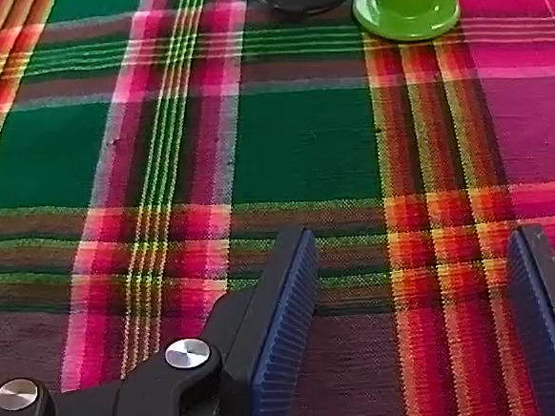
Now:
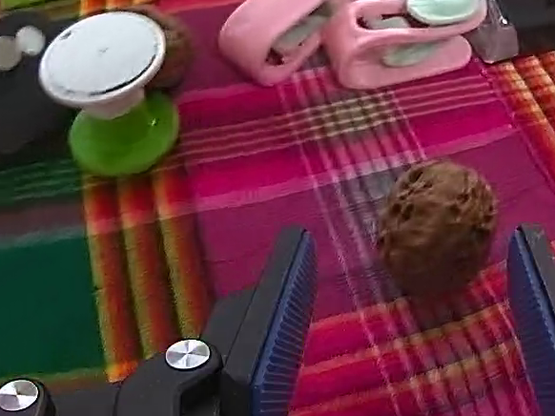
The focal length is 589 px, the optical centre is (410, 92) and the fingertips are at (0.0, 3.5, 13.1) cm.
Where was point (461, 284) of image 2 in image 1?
out of view
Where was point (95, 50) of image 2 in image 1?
out of view
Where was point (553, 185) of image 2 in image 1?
out of view
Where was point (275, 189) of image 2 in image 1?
[548, 70]
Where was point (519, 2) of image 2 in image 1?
out of view
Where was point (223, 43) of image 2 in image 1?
out of view
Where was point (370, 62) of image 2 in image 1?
out of view
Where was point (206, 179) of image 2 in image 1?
[486, 55]
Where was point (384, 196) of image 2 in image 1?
out of view
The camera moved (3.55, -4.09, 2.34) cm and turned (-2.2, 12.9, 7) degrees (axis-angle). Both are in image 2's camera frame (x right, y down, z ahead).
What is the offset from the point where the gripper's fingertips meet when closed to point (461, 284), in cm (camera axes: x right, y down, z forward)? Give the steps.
In image 1: out of view, so can't triangulate
Depth by eye ≈ 13.1 cm
Right of the camera ≈ 1.2 cm
Down from the camera ≈ 4.5 cm
Offset = (right, down, depth) − fingertips = (1.2, 4.5, 13.1) − (0.0, 3.5, 13.1) = (1.2, 1.0, 0.0) cm
If I closed now, would that point be between the fingertips? yes
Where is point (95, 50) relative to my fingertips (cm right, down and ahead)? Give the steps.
In image 1: out of view, so can't triangulate
Depth by eye ≈ 13.3 cm
Right of the camera ≈ -7.9 cm
Down from the camera ≈ -1.1 cm
Offset = (right, down, depth) − fingertips = (-7.9, -1.1, 13.3) − (0.0, 3.5, 13.1) = (-7.9, -4.6, 0.2) cm
If I closed now, would that point be between the fingertips? no
